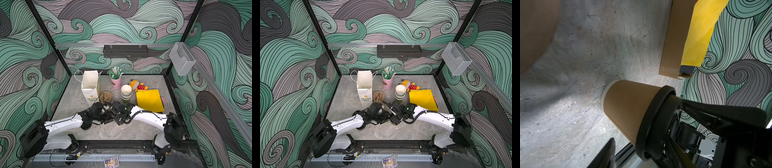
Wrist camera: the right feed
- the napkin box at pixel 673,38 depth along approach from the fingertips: 20.6 cm
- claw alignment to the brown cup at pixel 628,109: left: 1.4 cm / up: 1.8 cm
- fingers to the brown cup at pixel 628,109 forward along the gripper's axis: 2.6 cm
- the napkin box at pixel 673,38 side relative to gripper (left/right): right
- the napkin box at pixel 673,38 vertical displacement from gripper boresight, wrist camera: up: 8.3 cm
